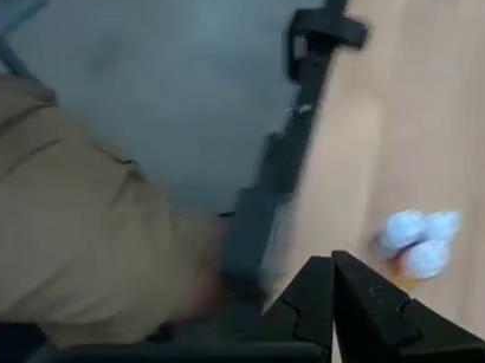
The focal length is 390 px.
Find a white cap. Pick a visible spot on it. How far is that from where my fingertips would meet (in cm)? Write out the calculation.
Where the fingertips would meet: at (331, 264), depth ~ 10.9 cm
White cap: at (427, 257), depth ~ 19.2 cm
Forward = object depth - fingertip depth = 19.2 - 10.9 = 8.3 cm
Right of the fingertips ~ 5.6 cm
Down from the fingertips ~ 1.0 cm
Straight-line distance = sqrt(forward**2 + right**2 + down**2) = sqrt(8.3**2 + 5.6**2 + 1.0**2) = 10.1 cm
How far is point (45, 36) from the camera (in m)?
1.304
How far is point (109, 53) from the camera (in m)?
1.276
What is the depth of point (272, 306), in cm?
7.2
